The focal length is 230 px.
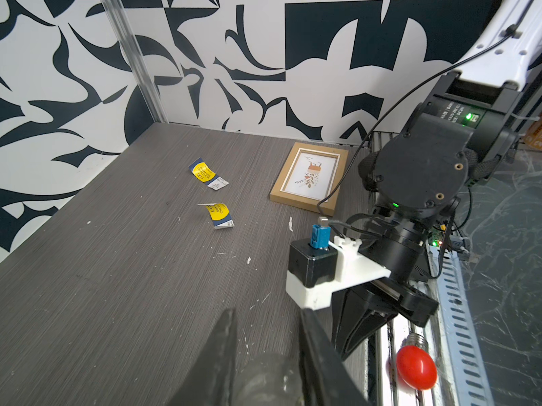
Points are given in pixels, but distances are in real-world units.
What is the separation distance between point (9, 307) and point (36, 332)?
87 millimetres

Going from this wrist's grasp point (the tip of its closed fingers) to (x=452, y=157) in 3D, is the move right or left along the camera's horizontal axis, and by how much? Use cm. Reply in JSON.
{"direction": "right", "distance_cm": 12.7}

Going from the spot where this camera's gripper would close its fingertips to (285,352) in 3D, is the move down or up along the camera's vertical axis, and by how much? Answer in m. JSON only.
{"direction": "down", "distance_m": 0.155}

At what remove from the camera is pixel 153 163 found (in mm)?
638

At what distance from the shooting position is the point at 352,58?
0.553m

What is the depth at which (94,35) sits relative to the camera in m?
0.573

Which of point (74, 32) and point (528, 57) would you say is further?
point (74, 32)

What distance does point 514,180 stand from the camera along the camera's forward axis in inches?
20.49

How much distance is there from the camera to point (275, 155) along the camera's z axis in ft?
2.057

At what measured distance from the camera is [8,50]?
0.431 meters

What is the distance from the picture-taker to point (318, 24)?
52.1cm

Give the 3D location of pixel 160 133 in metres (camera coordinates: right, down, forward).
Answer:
(-0.367, -0.216, 0.734)

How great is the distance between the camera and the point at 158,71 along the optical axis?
70.8 centimetres

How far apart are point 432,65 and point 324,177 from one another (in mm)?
342

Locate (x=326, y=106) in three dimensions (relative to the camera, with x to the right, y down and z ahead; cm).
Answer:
(15.9, -26.2, 65.0)

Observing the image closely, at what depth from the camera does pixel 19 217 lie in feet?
1.619

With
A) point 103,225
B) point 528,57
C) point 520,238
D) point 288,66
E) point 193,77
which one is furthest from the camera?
point 193,77

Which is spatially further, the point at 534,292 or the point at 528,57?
the point at 534,292

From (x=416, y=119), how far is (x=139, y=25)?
784 mm

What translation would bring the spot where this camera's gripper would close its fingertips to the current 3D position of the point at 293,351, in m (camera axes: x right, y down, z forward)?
(0.034, 0.154, 0.242)

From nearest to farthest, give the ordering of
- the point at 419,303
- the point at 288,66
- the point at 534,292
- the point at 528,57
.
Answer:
1. the point at 419,303
2. the point at 528,57
3. the point at 534,292
4. the point at 288,66

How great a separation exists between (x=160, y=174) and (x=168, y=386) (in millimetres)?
451

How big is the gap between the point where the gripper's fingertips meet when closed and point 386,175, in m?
0.137

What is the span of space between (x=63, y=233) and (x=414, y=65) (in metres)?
0.880

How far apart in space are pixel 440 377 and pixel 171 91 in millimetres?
906

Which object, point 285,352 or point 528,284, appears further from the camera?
point 528,284

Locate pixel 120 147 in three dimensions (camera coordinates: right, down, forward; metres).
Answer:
(-0.478, -0.168, 0.701)
